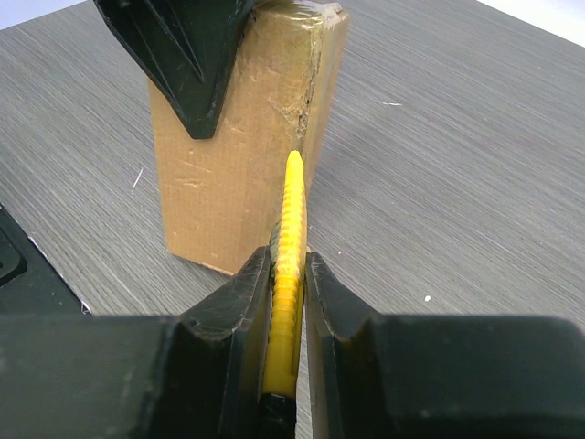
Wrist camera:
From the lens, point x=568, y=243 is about 0.333 meters away.
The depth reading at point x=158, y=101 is 0.195 meters.
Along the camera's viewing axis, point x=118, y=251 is 0.294 meters out.
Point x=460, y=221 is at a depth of 0.337 meters.
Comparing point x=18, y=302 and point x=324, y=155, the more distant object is point x=324, y=155.
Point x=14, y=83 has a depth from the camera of 0.392 meters.
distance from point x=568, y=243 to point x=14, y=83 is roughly 0.597 meters
